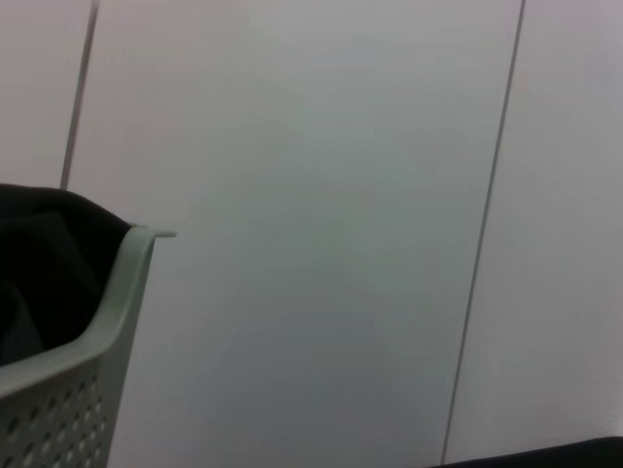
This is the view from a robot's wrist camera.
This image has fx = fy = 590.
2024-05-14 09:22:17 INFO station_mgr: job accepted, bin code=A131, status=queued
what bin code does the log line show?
the bin code in the log is A131.
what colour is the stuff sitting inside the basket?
it's black.
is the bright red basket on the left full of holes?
it has holes, but it's grey-green, not red
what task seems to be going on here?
maybe handling laundry, but it's not clear
Depth-wise, the point at 216,90 or the white panelled wall at 340,195: which comes first?
point at 216,90
